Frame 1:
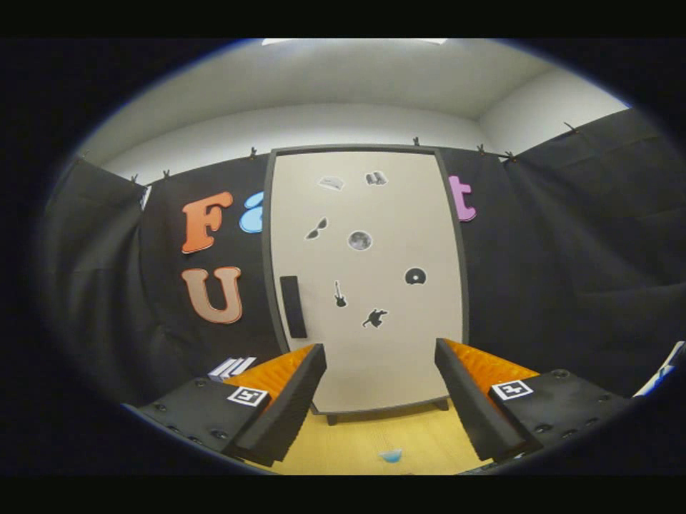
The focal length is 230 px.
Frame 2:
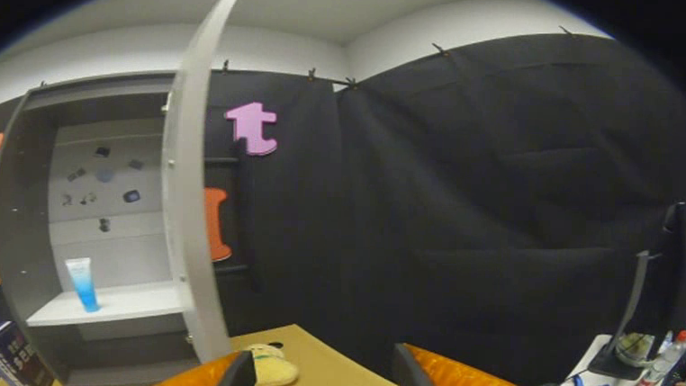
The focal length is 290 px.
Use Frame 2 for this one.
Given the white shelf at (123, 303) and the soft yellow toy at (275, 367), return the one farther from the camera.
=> the soft yellow toy
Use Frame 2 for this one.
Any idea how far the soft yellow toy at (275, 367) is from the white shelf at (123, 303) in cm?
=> about 41.6 cm
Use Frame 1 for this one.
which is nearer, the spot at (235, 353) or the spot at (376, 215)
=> the spot at (376, 215)
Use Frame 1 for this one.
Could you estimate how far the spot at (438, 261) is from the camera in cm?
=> about 42.7 cm
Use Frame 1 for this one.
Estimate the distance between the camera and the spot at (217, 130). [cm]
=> about 166.3 cm
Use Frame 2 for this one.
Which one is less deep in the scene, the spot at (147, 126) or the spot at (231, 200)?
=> the spot at (147, 126)
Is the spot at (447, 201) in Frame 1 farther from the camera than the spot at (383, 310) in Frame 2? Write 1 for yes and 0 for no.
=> 0
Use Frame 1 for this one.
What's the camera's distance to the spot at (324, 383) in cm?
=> about 42.5 cm
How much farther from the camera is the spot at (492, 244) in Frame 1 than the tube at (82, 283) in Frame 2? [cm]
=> 60.7 cm
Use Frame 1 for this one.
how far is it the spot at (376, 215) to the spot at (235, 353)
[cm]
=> about 86.9 cm
